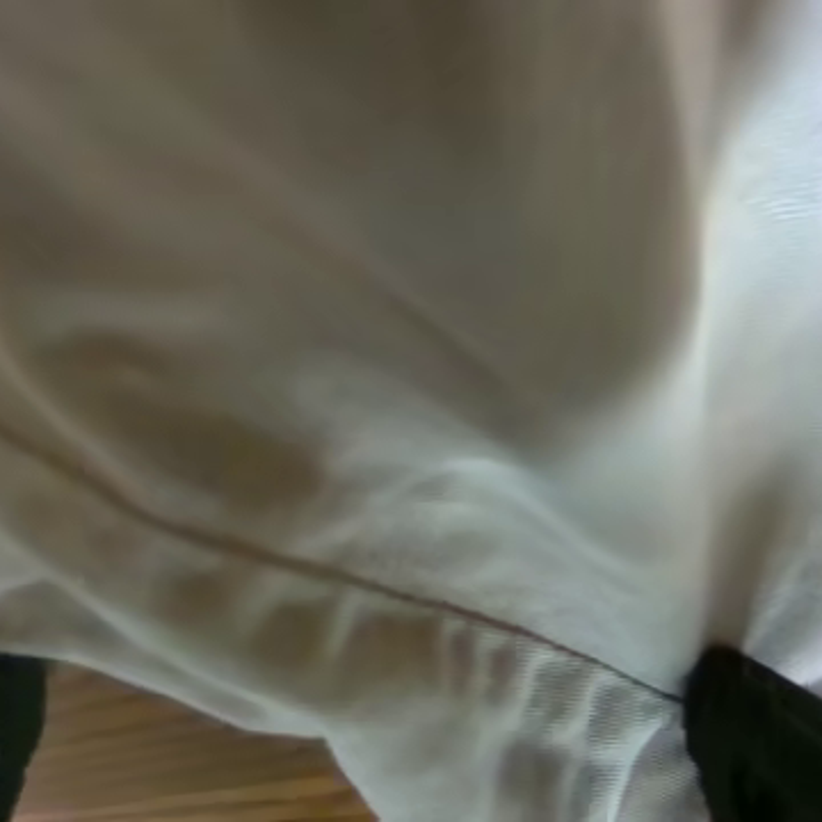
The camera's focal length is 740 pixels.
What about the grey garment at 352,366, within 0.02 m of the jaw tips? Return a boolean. false
